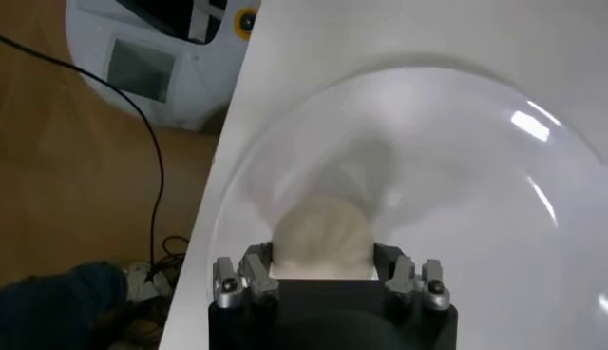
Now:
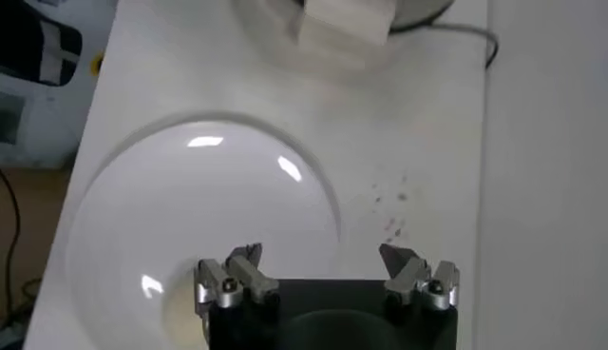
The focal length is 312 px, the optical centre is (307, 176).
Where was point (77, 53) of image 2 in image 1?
[222, 8]
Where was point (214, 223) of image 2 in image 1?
[411, 234]
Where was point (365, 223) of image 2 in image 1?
out of view
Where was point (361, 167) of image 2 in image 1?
out of view
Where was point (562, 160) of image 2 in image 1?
out of view
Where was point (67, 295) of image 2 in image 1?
[207, 304]
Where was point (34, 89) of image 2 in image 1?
[183, 48]
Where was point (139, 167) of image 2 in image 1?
[312, 134]
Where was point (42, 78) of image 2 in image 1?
[190, 36]
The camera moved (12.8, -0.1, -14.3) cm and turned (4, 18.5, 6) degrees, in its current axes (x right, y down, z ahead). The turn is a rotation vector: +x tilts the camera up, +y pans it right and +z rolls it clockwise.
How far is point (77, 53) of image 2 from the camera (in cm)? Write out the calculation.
In image 1: (222, 8)
Lens distortion: small
Corrected for the turn = (222, 8) rotated by (-4, -18.5, -6) degrees = (85, 27)
Parallax in y = 27 - 53 = -26 px
Pixels from centre = 27 - 176 = -149 px
Depth = (focal length * move down - pixels from centre * move ahead) / parallax = (312 * (-0.1) - (-149) * (-14.3)) / (-26) = (-31.2 - 2130.7) / (-26) = -2161.9 / (-26) = 83.2 cm
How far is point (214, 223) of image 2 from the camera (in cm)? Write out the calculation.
In image 1: (411, 234)
Lens distortion: small
Corrected for the turn = (411, 234) rotated by (-4, -18.5, -6) degrees = (314, 248)
Parallax in x = 314 - 214 = 100 px
Pixels from centre = 314 - 307 = 7 px
Depth = (focal length * move right - pixels from centre * move ahead) / parallax = (312 * 12.8 - 7 * (-14.3)) / 100 = (3993.6 - (-100.1)) / 100 = 4093.7 / 100 = 40.9 cm
